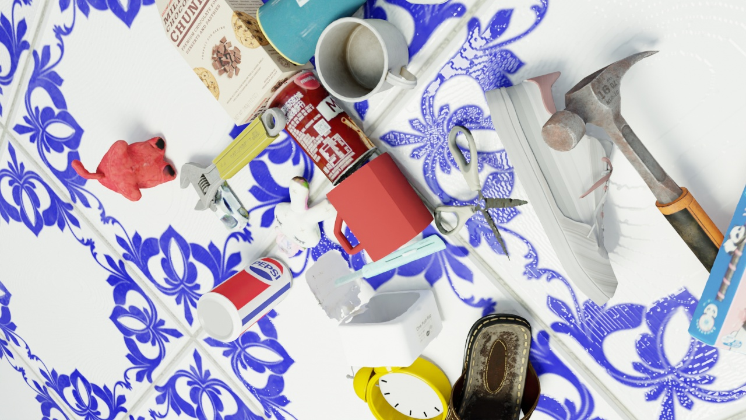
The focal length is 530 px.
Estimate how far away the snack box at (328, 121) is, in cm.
62.8
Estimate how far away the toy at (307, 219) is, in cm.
70.9
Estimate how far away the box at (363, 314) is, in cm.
66.6
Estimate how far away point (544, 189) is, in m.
0.47
